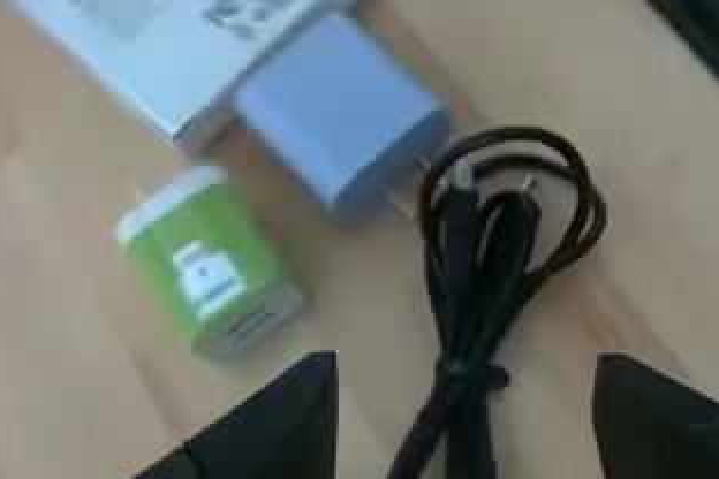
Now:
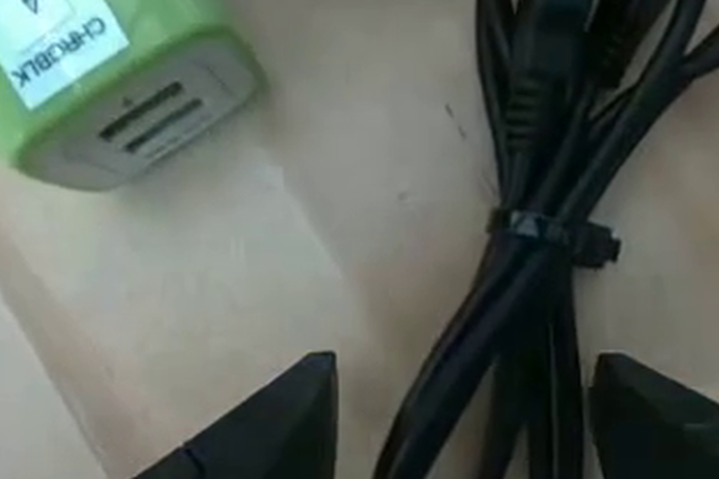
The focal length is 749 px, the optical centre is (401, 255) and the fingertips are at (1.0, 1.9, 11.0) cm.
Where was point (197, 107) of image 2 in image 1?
[272, 316]
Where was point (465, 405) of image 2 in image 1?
[426, 461]
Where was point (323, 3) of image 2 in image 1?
[340, 255]
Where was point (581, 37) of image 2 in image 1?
[472, 270]
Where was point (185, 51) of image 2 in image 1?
[269, 290]
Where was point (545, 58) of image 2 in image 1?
[453, 281]
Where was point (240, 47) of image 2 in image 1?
[295, 287]
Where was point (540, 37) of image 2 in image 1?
[450, 270]
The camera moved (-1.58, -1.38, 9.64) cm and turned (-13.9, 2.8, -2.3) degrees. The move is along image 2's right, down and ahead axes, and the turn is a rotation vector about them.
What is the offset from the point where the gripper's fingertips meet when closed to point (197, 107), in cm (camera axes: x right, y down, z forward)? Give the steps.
In image 1: (272, 316)
Lens distortion: small
Without the rotation = (272, 316) rotated by (13.9, -2.8, 2.3) degrees = (234, 127)
Disparity in x = 234 − 197 = 37 px
Pixels from centre = 234 − 401 = -167 px
Depth = (focal length × move right − pixels from centre × move ahead) / disparity = (749 × (-1.58) − (-167) × 9.64) / 37 = (-1183.42 − (-1609.88)) / 37 = 426.46 / 37 = 11.5 cm
Right of the camera = (x − centre x) × depth / focal length = (197 − 401) × 11.5 / 749 = -3.1 cm
Down from the camera = (y − centre y) × depth / focal length = (107 − 255) × 11.5 / 749 = -2.3 cm
Offset = (right, down, depth) − fingertips = (-3.1, -2.3, 11.5) − (1.0, 1.9, 11.0) = (-4.1, -4.2, 0.5) cm
Would closing now pinch that exact spot? no
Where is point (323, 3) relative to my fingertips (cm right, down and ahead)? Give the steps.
In image 1: (340, 255)
Lens distortion: small
Without the rotation = (340, 255) rotated by (13.9, -2.8, 2.3) degrees = (304, 66)
Disparity in y = 66 − 3 = 63 px
Pixels from centre = 66 − 255 = -189 px
Depth = (focal length × move down − pixels from centre × move ahead) / disparity = (749 × (-1.38) − (-189) × 9.64) / 63 = (-1033.62 − (-1821.96)) / 63 = 788.34 / 63 = 12.5 cm
Right of the camera = (x − centre x) × depth / focal length = (323 − 401) × 12.5 / 749 = -1.3 cm
Down from the camera = (y − centre y) × depth / focal length = (3 − 255) × 12.5 / 749 = -4.2 cm
Offset = (right, down, depth) − fingertips = (-1.3, -4.2, 12.5) − (1.0, 1.9, 11.0) = (-2.3, -6.1, 1.5) cm
Would closing now pinch that exact spot? no
